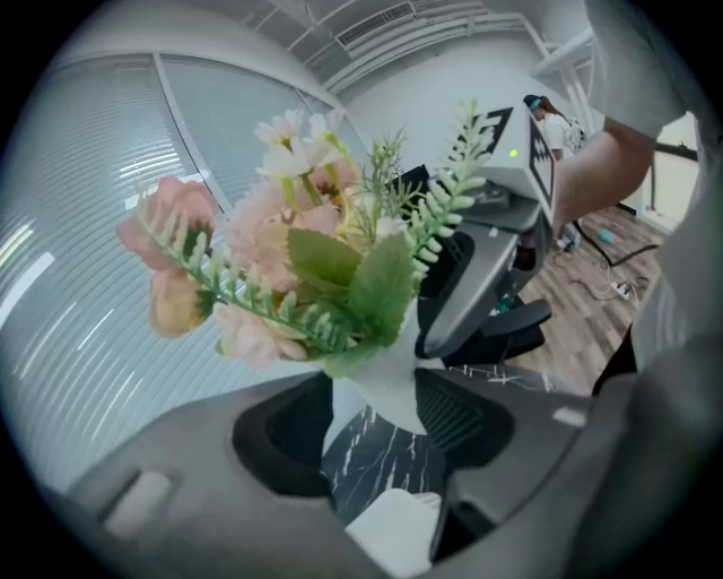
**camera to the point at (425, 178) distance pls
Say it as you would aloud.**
one thousand two hundred eighty-four millimetres

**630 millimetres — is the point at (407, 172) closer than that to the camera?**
no

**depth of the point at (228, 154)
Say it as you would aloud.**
four hundred three millimetres

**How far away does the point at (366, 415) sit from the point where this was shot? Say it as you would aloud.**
four hundred seventy-seven millimetres

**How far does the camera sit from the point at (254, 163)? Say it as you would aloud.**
four hundred ninety-six millimetres

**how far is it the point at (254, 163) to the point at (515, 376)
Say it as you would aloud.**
one thousand one hundred seven millimetres

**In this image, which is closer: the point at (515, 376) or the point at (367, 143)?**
the point at (515, 376)

